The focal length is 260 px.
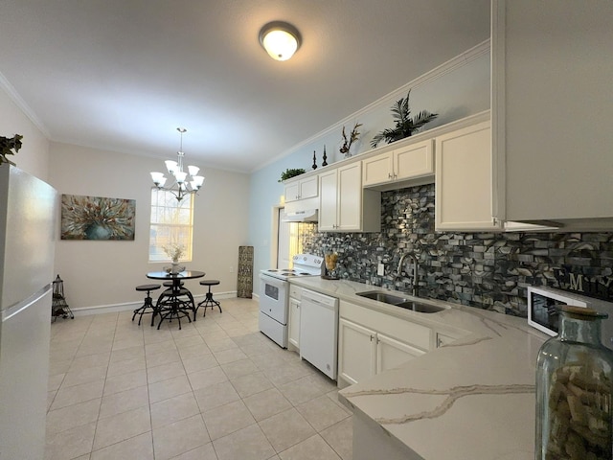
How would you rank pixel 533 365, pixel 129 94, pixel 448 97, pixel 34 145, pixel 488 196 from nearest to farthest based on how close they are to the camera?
pixel 533 365
pixel 488 196
pixel 448 97
pixel 129 94
pixel 34 145

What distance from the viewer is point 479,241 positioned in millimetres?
2045

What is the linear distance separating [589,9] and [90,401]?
3.56m

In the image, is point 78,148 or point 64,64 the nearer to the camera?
point 64,64

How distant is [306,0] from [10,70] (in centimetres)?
297

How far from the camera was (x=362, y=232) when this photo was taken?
115 inches

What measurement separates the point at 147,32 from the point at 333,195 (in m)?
2.17

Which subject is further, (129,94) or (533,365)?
(129,94)

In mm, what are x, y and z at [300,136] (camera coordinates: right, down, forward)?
(-97, -1448, 4004)

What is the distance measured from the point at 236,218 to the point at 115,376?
3831 mm

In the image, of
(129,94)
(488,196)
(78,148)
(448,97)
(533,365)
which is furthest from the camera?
(78,148)

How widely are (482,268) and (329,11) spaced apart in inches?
86.4

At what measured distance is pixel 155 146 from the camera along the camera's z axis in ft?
14.9

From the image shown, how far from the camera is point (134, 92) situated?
282 cm

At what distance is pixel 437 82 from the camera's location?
2389mm

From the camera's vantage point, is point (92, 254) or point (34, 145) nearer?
point (34, 145)

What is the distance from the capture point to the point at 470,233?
2102 mm

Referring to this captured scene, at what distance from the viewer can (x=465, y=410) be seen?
0.76 metres

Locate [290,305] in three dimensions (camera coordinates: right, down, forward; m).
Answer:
(-0.20, 0.94, 3.23)

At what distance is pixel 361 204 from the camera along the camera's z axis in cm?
270

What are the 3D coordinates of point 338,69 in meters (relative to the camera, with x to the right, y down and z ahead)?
(0.30, -1.49, 2.39)

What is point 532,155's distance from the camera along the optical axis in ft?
2.14

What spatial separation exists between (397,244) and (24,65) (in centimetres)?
397
